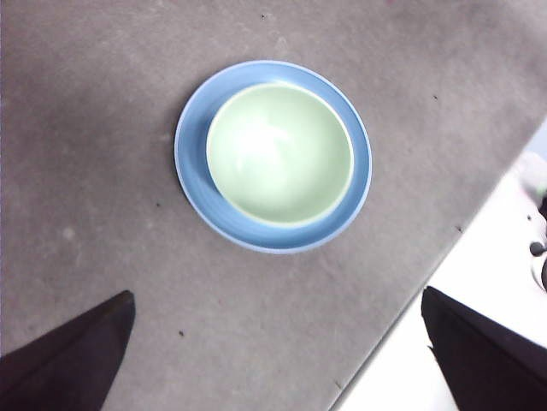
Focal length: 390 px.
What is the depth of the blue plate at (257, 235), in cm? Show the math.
Actual size ≈ 20.2 cm
Edges: (174, 157), (370, 157)
Apparent size = 370 - 174 = 196 px
Distance = focal length * actual size / apparent size = 390 * 20.2 / 196 = 40.2 cm
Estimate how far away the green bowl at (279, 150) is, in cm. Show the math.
Actual size ≈ 13.8 cm
Edges: (207, 154), (352, 154)
Apparent size = 352 - 207 = 145 px
Distance = focal length * actual size / apparent size = 390 * 13.8 / 145 = 37.1 cm
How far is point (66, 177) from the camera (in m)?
0.362
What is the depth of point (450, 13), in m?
0.505
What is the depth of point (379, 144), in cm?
44.6
